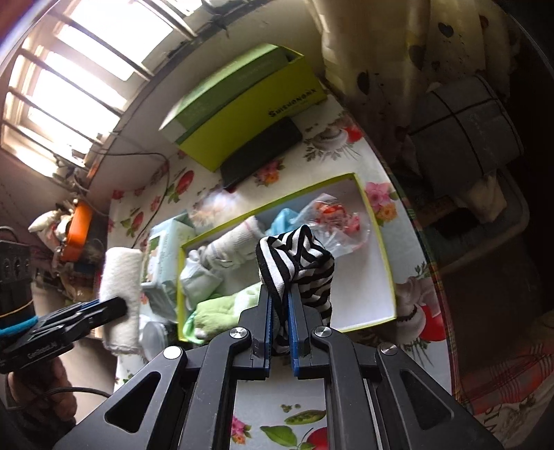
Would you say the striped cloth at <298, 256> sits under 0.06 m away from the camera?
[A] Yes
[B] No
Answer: [B]
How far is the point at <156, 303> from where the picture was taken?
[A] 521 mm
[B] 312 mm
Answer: [B]
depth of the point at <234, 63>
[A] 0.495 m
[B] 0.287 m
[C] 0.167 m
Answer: [B]
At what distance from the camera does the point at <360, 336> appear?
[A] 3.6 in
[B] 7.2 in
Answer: [B]
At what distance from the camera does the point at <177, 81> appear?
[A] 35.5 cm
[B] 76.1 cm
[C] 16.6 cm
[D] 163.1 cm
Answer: [A]
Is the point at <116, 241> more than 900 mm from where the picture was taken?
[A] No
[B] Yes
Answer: [A]
